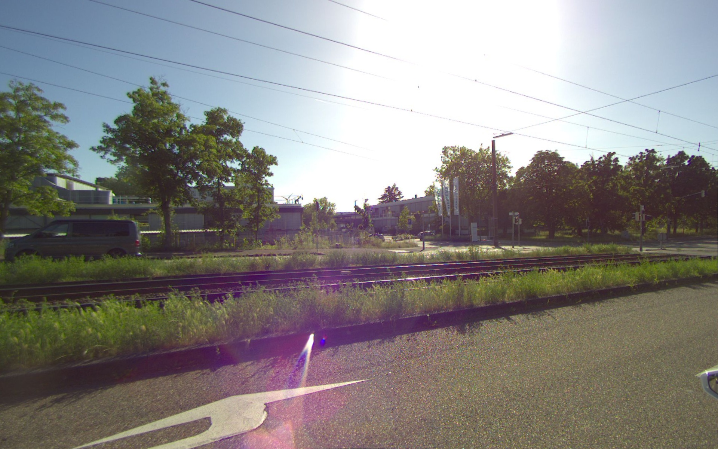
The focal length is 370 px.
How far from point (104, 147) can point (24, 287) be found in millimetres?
16415

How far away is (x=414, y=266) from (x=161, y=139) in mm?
15964

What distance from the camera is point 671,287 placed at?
896 cm

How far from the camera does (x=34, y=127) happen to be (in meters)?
22.4

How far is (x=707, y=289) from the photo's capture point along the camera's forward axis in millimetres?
8812

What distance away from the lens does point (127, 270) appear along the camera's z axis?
34.4ft

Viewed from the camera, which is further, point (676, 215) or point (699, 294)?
point (676, 215)

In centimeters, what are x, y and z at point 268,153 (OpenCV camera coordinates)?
(-728, -553, 2870)

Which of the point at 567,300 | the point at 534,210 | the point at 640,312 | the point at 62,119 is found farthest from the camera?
the point at 534,210

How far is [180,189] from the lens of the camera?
75.6ft

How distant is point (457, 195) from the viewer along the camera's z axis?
2600 inches

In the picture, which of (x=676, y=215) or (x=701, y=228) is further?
(x=701, y=228)

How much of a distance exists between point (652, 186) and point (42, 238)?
70.5 m

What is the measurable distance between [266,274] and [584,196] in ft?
173

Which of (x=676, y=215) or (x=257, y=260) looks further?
(x=676, y=215)

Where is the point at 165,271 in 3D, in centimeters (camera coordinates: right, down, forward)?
(-586, 126, 1097)

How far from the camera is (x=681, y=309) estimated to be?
21.9 feet

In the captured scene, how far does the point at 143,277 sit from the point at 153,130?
1441cm

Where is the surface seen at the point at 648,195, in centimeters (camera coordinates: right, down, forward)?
(4393, -462, 5636)

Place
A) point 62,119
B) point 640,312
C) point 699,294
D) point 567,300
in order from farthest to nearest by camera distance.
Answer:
1. point 62,119
2. point 699,294
3. point 567,300
4. point 640,312

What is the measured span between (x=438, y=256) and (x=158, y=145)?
1577 centimetres

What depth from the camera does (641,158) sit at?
191ft

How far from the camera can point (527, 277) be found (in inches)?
289
